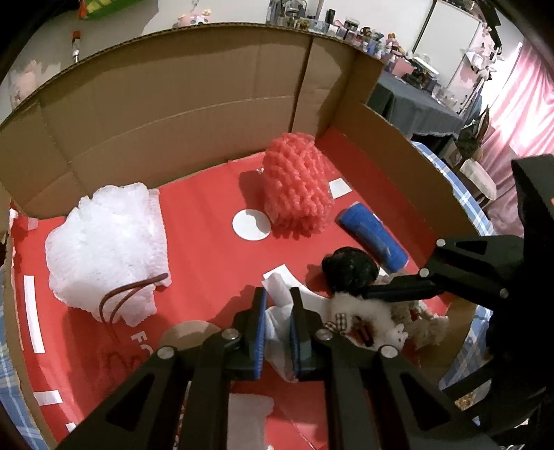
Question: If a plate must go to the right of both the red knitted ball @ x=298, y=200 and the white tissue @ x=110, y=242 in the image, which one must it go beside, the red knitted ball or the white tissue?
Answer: the red knitted ball

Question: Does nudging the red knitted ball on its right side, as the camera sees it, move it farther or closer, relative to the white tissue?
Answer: closer

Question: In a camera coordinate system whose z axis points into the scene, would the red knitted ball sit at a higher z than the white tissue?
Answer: yes

